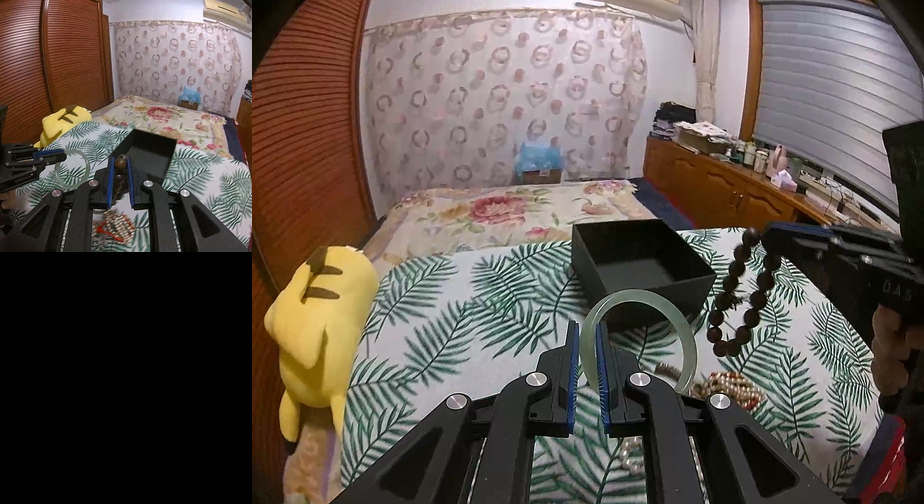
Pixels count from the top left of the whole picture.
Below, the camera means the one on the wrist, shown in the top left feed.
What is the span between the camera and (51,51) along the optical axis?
0.650 m

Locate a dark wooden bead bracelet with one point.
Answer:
[120,164]

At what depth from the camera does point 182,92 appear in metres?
1.854

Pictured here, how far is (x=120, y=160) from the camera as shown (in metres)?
0.109

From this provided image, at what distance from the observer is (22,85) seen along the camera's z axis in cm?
56.6

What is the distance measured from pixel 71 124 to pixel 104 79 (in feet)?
2.764

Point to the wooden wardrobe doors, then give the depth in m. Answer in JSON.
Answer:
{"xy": [34, 67], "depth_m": 0.604}

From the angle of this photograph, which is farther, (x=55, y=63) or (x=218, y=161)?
(x=55, y=63)

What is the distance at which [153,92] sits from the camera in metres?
2.091

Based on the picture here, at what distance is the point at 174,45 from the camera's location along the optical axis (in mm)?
1503

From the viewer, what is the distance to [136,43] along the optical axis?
1763 mm

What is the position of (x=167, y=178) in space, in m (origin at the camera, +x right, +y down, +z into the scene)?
(0.099, 0.123, 0.251)

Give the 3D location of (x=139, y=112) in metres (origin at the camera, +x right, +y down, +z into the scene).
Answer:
(0.135, -0.133, 1.210)

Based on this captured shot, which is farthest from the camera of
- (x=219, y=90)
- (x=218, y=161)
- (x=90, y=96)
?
(x=219, y=90)

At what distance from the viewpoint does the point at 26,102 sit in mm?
626

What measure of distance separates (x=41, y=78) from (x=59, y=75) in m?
0.159

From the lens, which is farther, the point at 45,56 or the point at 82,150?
the point at 45,56

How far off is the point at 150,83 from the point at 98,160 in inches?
78.72

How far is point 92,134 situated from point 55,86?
2.211ft
